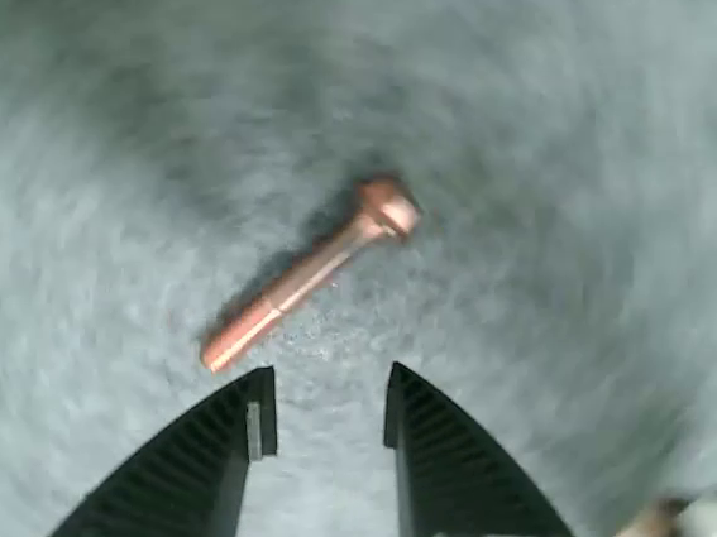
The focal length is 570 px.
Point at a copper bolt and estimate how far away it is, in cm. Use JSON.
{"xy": [386, 212], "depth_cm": 14.8}
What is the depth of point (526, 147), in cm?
15.0
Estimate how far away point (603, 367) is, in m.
0.19
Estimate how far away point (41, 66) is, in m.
0.13
